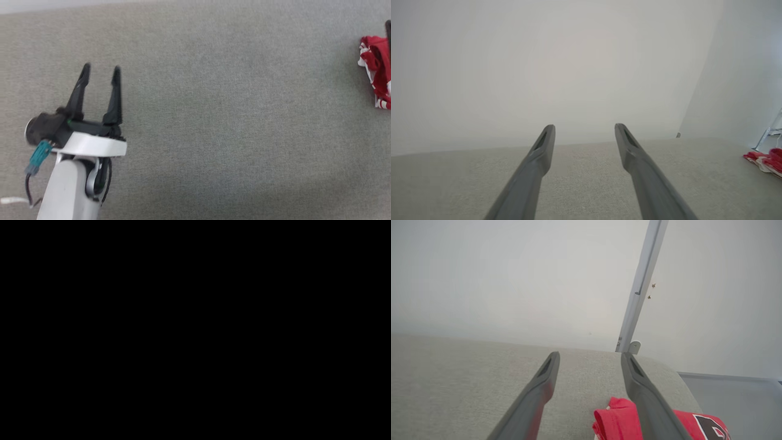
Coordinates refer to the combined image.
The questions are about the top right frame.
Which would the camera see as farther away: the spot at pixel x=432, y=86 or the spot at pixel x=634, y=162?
spot at pixel x=432, y=86
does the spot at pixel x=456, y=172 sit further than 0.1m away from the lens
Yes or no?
Yes.
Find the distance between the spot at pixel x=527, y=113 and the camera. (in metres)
0.474
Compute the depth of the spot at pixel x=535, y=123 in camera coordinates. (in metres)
0.491
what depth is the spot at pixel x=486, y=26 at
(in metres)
0.351
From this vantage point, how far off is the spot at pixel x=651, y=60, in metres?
0.526
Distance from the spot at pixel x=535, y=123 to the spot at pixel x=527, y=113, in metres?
0.044
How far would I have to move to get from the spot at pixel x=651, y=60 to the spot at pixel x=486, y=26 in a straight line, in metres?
0.497
